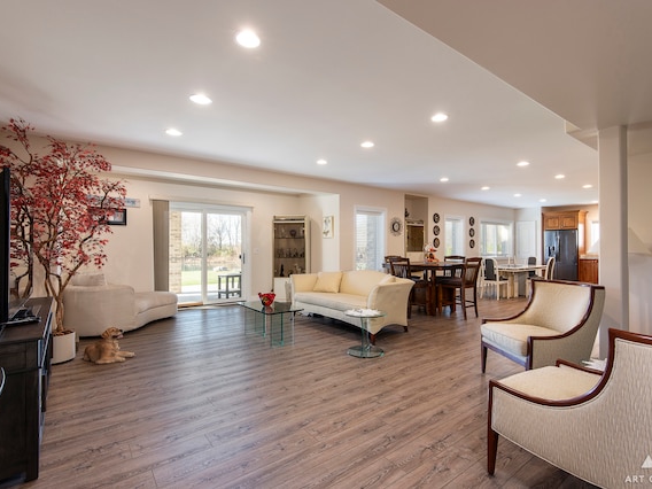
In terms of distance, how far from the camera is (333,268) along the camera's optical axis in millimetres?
7328

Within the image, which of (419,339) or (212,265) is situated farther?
(212,265)

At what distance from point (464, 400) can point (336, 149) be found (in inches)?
136

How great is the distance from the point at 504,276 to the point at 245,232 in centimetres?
639

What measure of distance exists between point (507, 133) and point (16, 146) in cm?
591

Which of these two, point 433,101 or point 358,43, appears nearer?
point 358,43

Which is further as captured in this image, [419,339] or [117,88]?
[419,339]

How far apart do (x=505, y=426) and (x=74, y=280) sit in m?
5.74

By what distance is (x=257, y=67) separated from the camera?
2554 mm

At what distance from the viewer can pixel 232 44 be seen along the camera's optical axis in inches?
89.3

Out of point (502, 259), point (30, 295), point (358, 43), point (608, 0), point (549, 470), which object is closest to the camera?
point (608, 0)

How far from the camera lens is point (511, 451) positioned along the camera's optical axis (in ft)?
6.58

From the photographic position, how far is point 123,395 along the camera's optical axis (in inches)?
114

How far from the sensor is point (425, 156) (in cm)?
505

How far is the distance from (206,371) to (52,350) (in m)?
1.67

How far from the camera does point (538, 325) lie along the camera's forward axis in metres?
3.17

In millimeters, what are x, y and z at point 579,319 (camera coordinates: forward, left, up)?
(2827, -2206, -655)

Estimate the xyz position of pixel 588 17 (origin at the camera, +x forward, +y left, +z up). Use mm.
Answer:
(1562, -1264, 1091)

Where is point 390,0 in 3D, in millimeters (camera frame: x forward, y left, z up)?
(1466, -287, 1072)

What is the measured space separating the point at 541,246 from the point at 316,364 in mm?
10436

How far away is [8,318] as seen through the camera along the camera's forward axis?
2.29m

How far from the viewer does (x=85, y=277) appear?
506 cm

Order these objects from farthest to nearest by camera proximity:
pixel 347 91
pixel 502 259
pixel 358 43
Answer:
pixel 502 259
pixel 347 91
pixel 358 43
